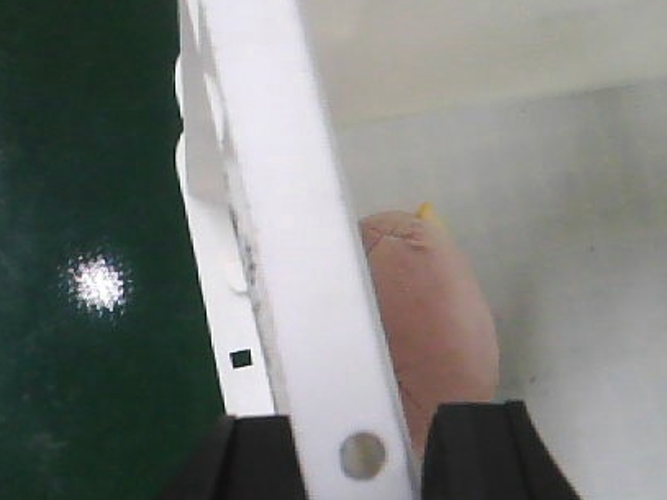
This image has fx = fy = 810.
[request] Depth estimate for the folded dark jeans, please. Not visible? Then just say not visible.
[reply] not visible
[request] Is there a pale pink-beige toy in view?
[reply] Yes
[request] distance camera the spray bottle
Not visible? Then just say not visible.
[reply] not visible
